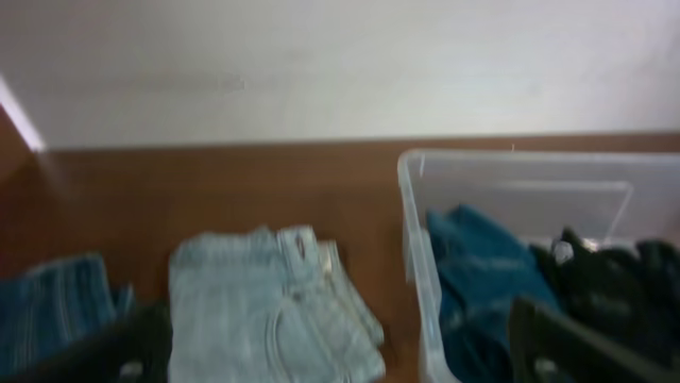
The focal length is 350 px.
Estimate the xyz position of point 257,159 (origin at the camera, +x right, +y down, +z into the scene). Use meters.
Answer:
(-0.158, -0.064, 0.656)

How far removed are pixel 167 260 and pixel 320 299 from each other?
0.229 metres

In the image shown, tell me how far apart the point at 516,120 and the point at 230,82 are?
22.24 inches

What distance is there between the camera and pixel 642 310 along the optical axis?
1.062 feet

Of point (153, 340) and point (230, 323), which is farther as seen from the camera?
point (230, 323)

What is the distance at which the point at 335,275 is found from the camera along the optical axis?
42.0cm

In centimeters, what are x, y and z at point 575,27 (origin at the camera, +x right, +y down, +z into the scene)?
(40.2, -28.4, 58.6)

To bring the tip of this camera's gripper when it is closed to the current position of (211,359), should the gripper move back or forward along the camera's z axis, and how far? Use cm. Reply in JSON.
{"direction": "forward", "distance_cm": 22.4}

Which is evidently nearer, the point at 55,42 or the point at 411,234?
the point at 411,234

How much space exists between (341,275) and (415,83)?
0.395 m

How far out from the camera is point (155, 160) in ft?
2.149

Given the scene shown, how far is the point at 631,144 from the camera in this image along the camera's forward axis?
686 millimetres

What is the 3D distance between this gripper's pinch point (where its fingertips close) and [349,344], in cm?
26.5

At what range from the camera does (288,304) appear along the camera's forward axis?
1.207ft

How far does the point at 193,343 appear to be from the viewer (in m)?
0.331

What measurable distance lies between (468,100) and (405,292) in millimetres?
419

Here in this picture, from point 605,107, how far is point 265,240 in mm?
714

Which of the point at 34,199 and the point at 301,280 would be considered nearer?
the point at 301,280

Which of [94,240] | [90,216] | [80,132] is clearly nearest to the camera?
[94,240]

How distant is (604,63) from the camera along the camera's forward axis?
0.627 metres

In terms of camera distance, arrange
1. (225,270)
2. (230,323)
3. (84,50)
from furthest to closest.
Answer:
(84,50) → (225,270) → (230,323)

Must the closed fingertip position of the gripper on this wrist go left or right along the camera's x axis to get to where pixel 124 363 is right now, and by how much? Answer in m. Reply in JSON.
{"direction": "left", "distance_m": 0.047}

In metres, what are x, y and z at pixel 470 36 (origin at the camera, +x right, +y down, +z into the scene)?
(0.222, -0.267, 0.589)

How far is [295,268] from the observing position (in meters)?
0.404

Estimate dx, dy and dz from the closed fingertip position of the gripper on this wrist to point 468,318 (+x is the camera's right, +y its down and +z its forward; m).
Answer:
(0.118, 0.083, 0.222)

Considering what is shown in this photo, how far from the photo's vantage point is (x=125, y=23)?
1.817 feet

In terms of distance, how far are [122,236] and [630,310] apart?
0.620 m
